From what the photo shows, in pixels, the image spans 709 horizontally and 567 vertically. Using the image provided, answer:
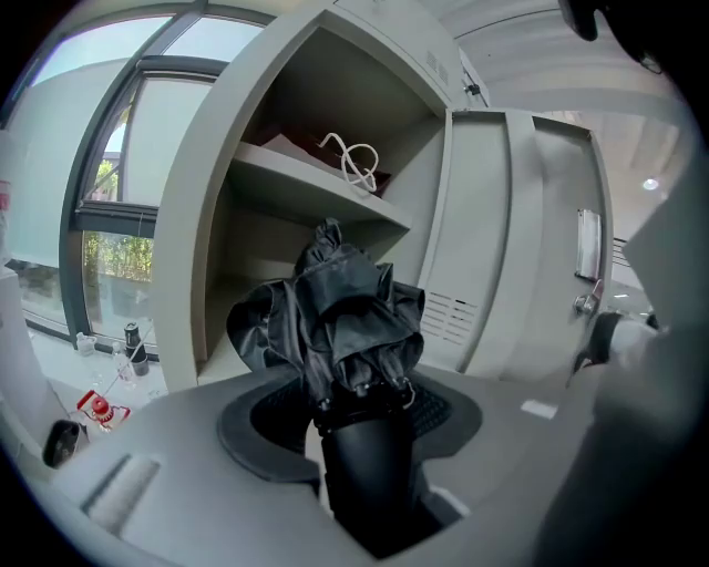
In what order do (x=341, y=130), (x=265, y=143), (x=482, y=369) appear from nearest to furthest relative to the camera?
(x=482, y=369), (x=265, y=143), (x=341, y=130)

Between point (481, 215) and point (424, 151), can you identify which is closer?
point (481, 215)

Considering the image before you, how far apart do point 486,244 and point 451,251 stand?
4.8 centimetres

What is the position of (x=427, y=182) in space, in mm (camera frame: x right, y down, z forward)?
(123, -166, 240)

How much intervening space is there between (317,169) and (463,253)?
209 millimetres

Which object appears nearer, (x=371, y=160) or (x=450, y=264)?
(x=450, y=264)

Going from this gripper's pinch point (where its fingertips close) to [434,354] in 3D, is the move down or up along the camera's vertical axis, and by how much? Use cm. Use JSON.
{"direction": "down", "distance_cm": 4.7}

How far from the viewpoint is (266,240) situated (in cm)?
41.7

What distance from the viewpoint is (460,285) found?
197 mm

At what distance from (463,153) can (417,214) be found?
125 millimetres

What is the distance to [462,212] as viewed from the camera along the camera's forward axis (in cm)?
19.8

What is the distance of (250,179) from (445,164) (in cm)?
27.0

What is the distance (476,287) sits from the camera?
183mm

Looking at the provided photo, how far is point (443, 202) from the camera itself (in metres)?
0.203

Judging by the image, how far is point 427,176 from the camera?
0.787ft

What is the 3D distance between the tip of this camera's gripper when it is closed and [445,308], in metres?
0.153

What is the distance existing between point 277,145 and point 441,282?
330mm

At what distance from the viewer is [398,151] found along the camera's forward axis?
284 millimetres

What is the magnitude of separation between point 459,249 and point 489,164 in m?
0.139

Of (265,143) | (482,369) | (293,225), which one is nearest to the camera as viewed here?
(482,369)

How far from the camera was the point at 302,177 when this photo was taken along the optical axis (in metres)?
0.161

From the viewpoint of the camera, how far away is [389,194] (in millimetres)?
303

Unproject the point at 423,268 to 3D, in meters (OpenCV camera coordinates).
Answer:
(0.096, -0.018, 0.216)

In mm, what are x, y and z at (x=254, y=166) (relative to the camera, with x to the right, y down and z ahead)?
(-100, -117, 136)

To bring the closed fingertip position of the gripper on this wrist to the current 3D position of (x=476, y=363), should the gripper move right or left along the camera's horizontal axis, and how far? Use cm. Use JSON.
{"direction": "right", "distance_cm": 14.7}

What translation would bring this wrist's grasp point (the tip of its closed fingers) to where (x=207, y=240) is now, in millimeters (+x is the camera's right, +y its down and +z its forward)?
(-115, -84, -11)
